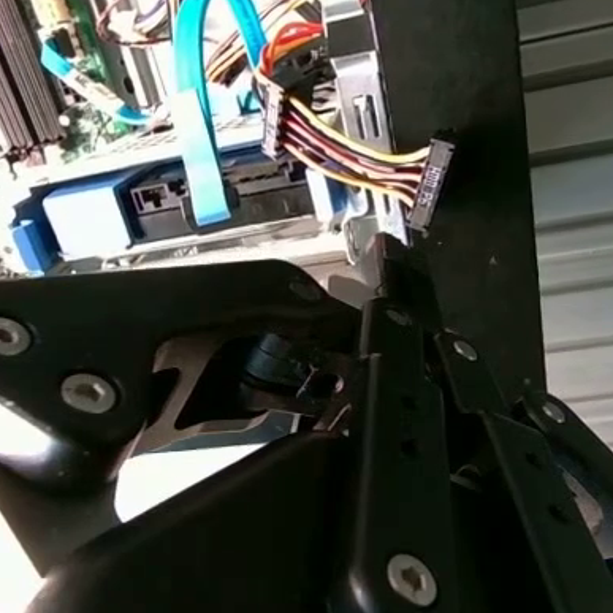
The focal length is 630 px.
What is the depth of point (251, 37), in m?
0.217
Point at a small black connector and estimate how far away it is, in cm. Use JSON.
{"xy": [441, 149], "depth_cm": 15.5}
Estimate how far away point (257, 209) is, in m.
0.206
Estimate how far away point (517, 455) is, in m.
0.094
